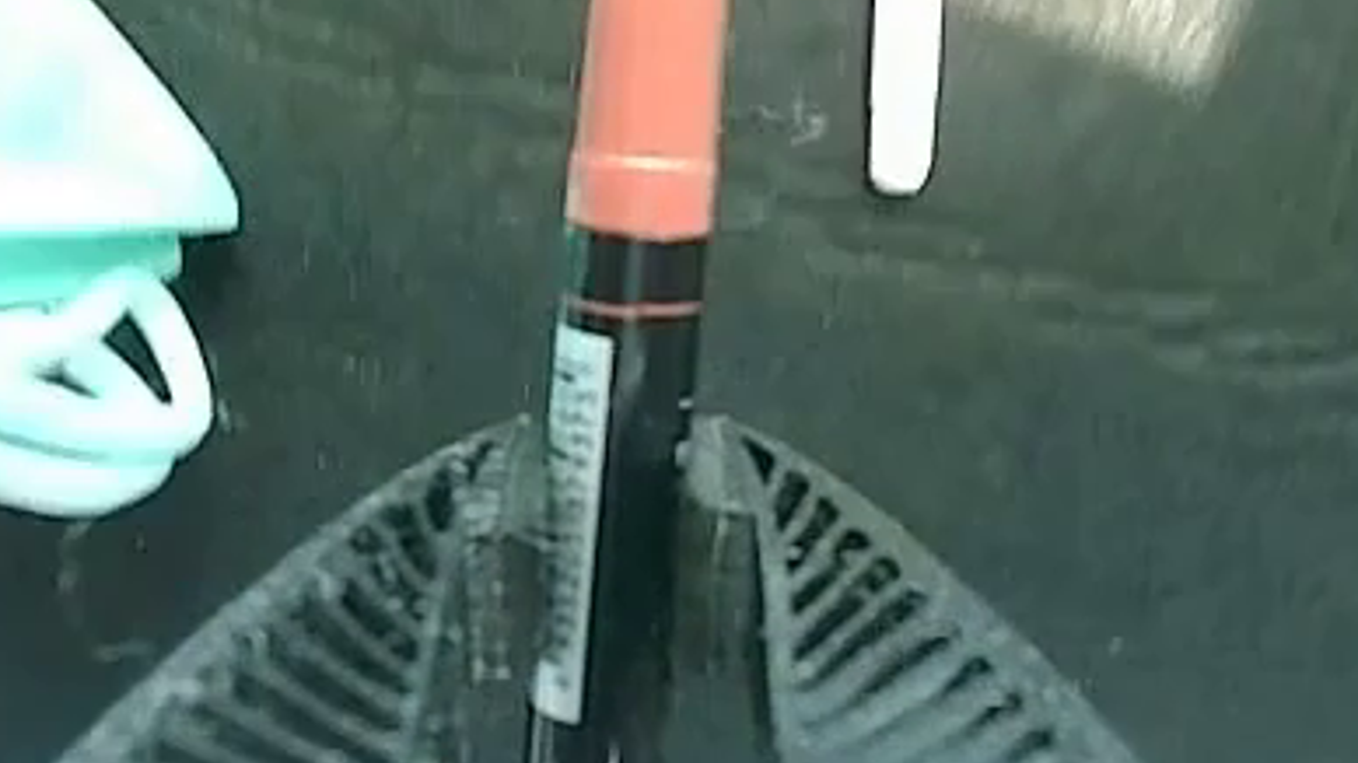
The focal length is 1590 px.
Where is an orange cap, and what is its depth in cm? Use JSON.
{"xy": [652, 68], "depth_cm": 13.6}
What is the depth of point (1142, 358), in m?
0.304
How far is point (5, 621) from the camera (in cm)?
28.5
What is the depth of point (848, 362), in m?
0.299
